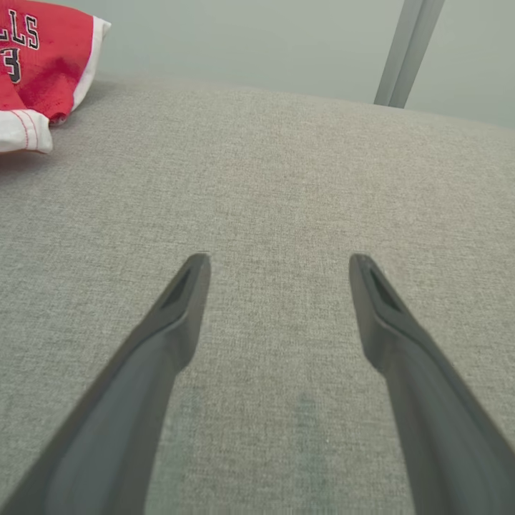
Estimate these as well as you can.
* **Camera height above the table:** 15.2 cm
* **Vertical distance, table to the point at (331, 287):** 0.0 cm
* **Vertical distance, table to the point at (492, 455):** 9.3 cm
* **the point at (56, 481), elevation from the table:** 8.8 cm
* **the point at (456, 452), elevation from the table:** 9.0 cm
